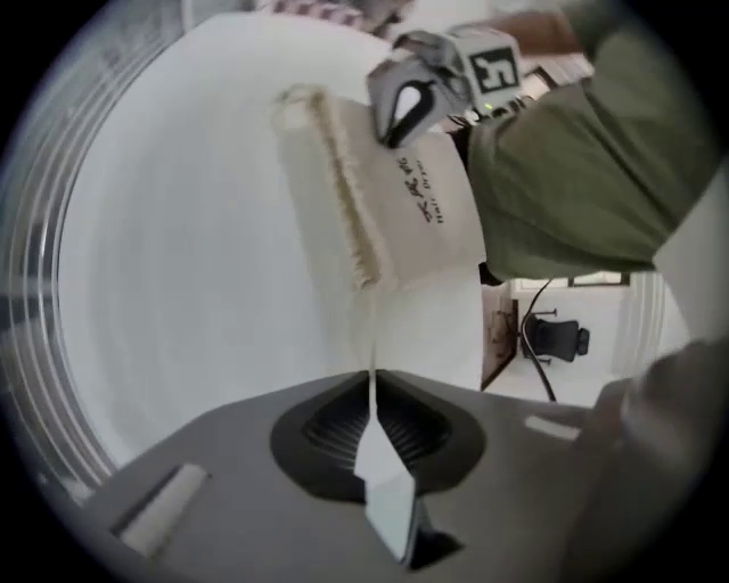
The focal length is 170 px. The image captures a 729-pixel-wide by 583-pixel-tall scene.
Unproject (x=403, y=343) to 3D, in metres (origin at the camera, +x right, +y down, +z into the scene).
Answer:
(0.042, 0.062, 0.189)

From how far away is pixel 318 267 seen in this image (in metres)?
0.16

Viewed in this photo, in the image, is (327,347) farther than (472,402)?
Yes

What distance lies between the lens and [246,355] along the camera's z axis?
124 mm

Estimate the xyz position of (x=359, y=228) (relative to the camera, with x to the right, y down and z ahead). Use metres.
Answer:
(-0.008, -0.065, 0.176)

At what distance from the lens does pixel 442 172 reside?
0.23 meters

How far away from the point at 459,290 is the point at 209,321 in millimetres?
296

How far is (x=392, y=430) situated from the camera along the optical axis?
0.08 m

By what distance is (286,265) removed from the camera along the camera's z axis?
0.473ft

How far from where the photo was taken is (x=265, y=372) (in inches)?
5.10

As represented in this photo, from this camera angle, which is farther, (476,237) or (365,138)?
(476,237)

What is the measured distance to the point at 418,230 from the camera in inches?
8.08

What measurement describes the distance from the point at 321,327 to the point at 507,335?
2358mm

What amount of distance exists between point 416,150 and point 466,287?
0.734 feet

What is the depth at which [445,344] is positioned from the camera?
0.22 meters

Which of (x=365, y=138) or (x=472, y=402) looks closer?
(x=472, y=402)

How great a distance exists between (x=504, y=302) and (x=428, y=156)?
2.04 m
